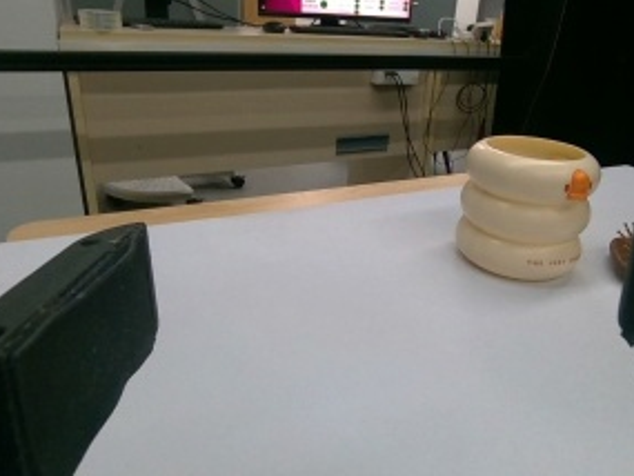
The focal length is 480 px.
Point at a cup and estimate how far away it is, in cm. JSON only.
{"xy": [535, 174], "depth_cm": 34.7}
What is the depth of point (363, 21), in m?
1.883
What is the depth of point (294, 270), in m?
0.383
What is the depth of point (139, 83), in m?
1.351
